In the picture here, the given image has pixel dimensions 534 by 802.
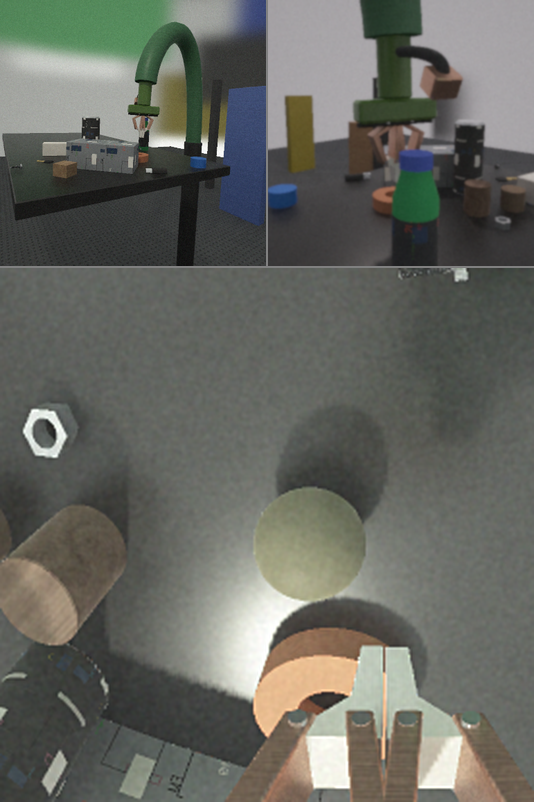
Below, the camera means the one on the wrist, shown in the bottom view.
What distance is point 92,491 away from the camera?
225 millimetres

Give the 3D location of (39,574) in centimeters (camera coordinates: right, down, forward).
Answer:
(-8.5, 1.4, 19.0)

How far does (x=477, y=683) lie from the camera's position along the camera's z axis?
0.227 m

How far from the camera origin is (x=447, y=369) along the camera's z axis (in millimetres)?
170

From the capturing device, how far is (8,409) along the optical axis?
0.710 feet

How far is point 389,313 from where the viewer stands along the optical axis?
16.6 centimetres

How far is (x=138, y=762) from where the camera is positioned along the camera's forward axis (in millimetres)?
275

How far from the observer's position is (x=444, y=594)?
0.209 metres

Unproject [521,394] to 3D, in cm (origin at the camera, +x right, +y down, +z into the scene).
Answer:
(8.6, -4.9, 16.7)

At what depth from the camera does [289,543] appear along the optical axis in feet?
0.562

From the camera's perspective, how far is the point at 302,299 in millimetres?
171
